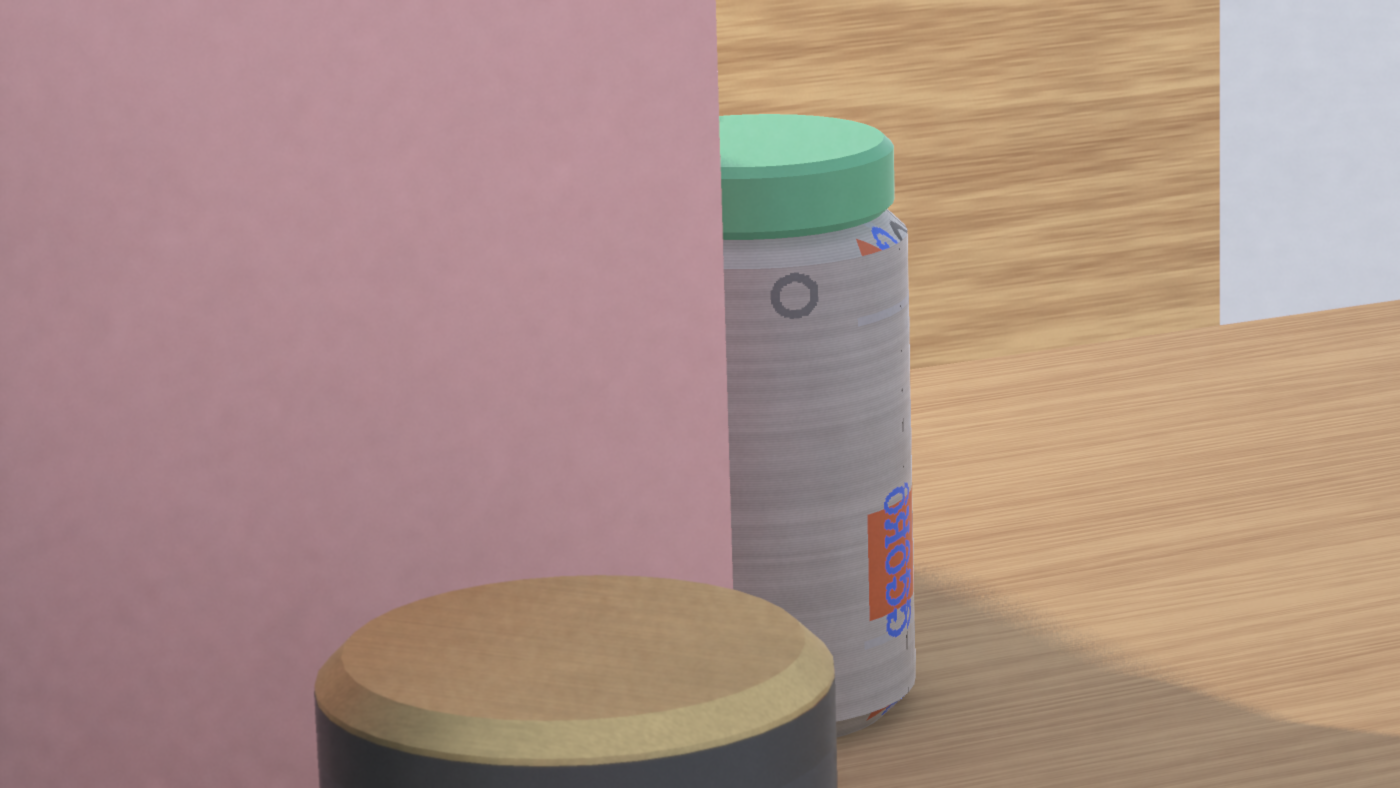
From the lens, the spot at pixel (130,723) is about 67.7 centimeters away.
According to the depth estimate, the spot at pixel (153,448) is 66.9 centimeters from the camera.
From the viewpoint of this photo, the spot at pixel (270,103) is 66.7 centimeters away.
